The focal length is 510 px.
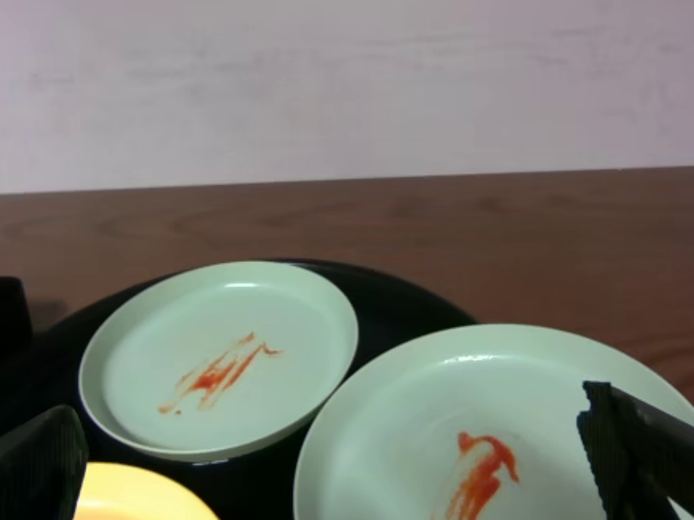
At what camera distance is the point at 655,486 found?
0.262 feet

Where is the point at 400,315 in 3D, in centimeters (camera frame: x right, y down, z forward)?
(3.9, 4.1, 37.8)

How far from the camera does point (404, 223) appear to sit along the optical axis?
1.762 feet

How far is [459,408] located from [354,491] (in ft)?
0.24

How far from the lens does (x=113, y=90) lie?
23.04 inches

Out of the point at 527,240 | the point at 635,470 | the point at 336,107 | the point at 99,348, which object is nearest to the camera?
the point at 635,470

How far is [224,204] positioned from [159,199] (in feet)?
0.30

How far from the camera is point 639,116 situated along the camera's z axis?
0.60 meters

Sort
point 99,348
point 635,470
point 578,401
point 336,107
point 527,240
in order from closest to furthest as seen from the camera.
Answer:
point 635,470 → point 578,401 → point 99,348 → point 527,240 → point 336,107

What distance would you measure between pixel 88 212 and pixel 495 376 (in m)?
0.51

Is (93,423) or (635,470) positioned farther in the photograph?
(93,423)

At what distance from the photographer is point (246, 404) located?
315 mm

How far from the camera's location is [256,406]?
0.31m

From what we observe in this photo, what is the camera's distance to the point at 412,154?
626 mm

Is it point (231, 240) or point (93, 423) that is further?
point (231, 240)

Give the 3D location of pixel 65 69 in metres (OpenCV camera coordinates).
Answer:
(-0.332, -0.224, 0.574)

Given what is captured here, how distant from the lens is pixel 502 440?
0.27 metres

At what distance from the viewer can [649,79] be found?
57.8cm

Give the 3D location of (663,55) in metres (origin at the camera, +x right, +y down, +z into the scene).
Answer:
(0.344, -0.223, 0.565)

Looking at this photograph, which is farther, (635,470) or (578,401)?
(578,401)

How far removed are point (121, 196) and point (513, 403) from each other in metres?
0.54

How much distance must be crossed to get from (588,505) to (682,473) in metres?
0.19

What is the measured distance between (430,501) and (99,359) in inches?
9.24
